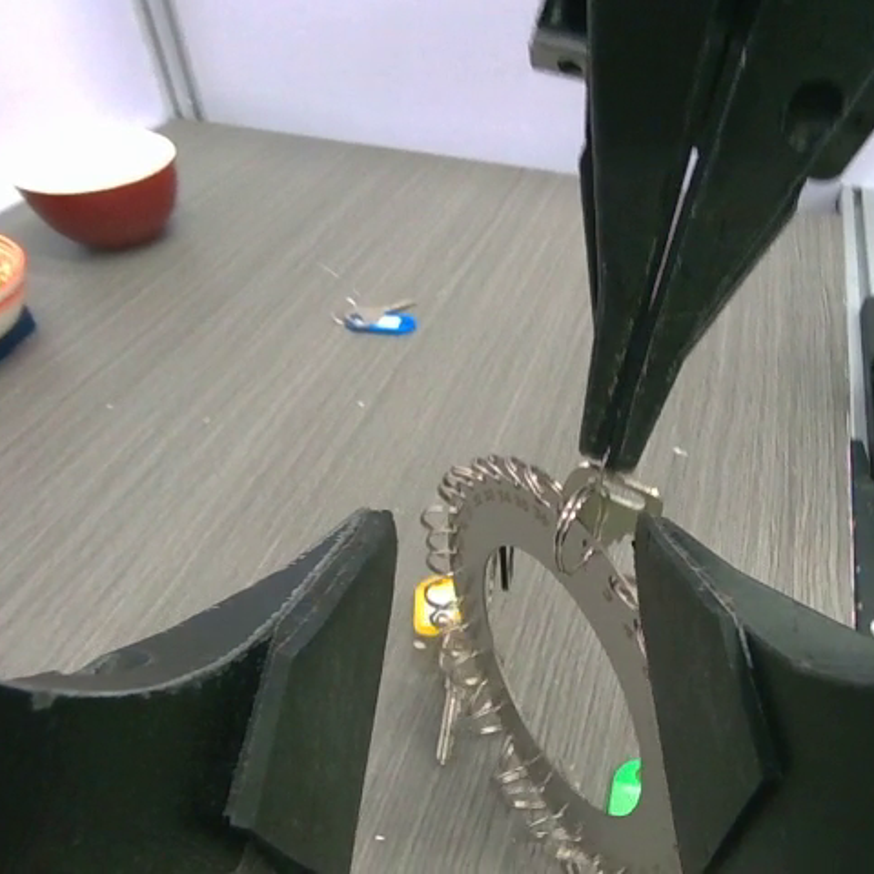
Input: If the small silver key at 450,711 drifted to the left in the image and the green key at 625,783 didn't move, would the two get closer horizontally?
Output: no
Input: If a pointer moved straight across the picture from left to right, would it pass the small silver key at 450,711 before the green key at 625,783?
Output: yes
